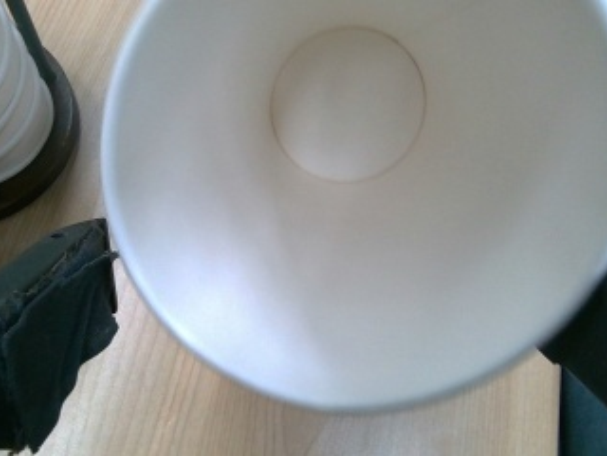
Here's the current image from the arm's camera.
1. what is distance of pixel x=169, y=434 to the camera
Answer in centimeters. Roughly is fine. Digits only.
17
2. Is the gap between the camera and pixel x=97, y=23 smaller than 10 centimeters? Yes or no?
No.
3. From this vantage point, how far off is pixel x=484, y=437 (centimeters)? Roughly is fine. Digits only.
21
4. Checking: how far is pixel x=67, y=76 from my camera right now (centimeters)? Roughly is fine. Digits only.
20
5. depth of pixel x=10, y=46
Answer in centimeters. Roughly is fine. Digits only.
15
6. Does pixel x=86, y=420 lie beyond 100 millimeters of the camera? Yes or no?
Yes.
